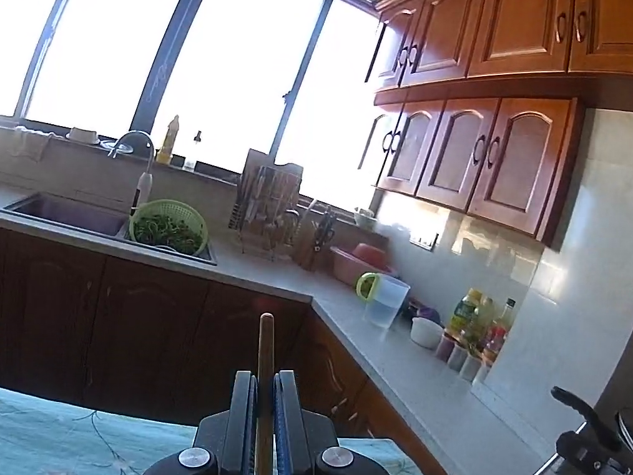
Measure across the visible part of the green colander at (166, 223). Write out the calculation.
Actual size ≈ 31.3 cm
Edge pixels: (132, 215), (208, 234)
Size in pixels = √((208 - 132)² + (234 - 215)²) = 78 px
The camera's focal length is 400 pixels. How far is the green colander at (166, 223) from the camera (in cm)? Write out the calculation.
Distance from the camera = focal length · actual size / size in pixels = 400 · 31.3 / 78 = 160.5 cm
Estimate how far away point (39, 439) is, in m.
0.42
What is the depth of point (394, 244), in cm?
187.9
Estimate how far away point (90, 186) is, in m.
1.61
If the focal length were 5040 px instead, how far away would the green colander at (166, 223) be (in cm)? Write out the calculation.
Distance from the camera = focal length · actual size / size in pixels = 5040 · 31.3 / 78 = 2022.5 cm
